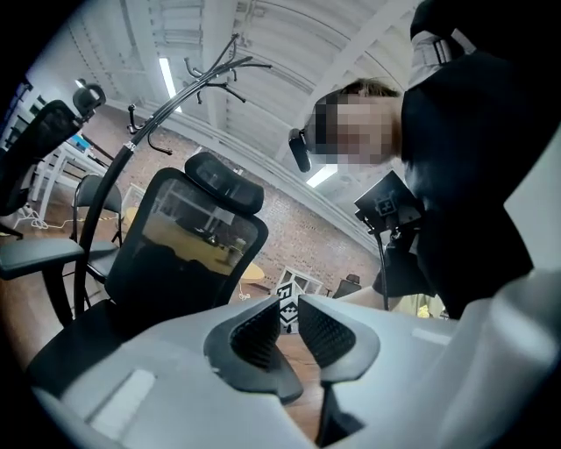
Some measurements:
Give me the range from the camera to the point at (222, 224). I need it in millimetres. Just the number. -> 469
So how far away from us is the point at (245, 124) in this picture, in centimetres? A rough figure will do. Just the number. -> 209
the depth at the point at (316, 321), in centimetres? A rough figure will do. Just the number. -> 8
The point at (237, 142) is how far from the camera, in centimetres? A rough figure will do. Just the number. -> 222
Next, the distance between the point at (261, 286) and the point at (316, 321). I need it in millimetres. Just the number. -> 2938
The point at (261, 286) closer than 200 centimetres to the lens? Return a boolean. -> False
